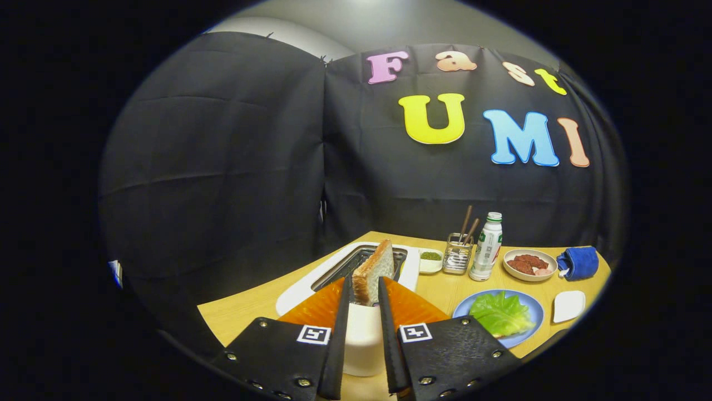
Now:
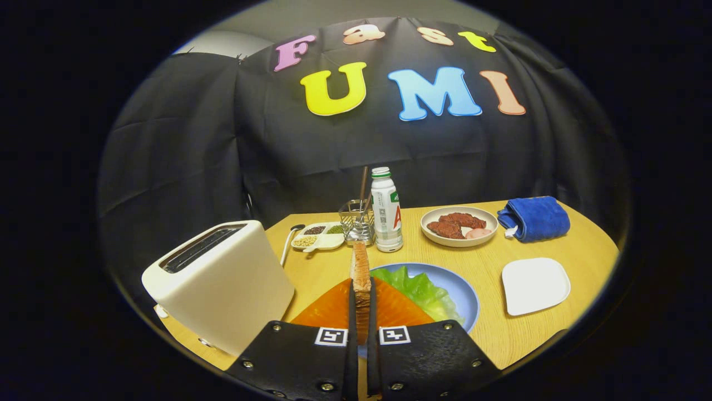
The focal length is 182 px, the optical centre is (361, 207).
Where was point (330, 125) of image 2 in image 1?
[427, 154]
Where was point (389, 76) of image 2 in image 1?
[484, 114]
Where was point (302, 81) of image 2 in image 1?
[401, 101]
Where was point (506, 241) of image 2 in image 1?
[558, 279]
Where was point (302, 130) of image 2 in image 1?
[400, 152]
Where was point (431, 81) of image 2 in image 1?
[521, 126]
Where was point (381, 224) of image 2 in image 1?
[484, 259]
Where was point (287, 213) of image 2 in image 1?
[367, 228]
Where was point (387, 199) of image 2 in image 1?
[496, 240]
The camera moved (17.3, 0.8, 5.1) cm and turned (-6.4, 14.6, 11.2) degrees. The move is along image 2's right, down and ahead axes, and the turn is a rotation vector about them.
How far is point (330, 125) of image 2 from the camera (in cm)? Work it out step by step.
Match in image 1: (427, 154)
Lens distortion: too large to triangulate
Depth ≈ 68.9 cm
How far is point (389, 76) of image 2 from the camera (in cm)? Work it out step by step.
Match in image 1: (484, 114)
Lens distortion: too large to triangulate
Depth ≈ 57.3 cm
